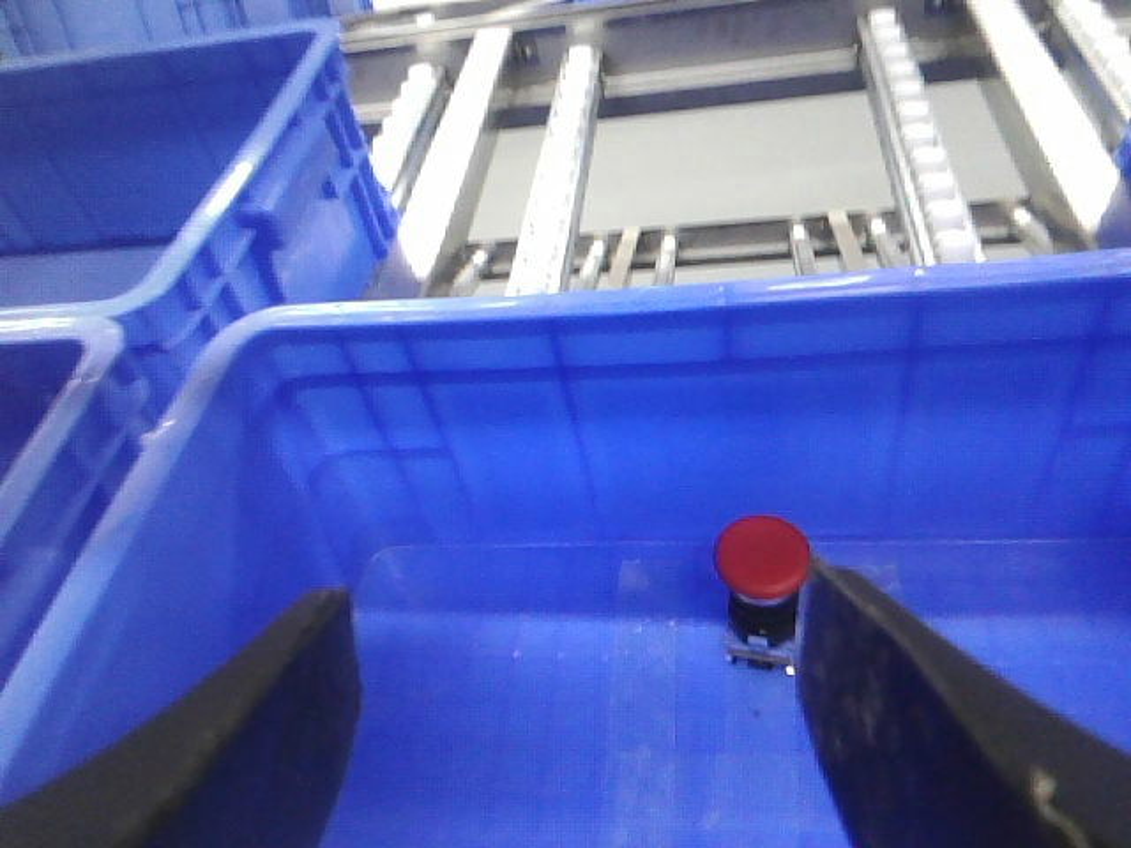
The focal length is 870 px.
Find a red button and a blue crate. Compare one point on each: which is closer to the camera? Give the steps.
Red button: at (760, 552), depth: about 35.2 cm
Blue crate: at (189, 186), depth: about 71.7 cm
Compare the depths: 35.2 < 71.7
Answer: red button
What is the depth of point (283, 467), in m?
0.400
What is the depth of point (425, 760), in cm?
39.4
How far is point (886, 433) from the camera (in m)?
0.374
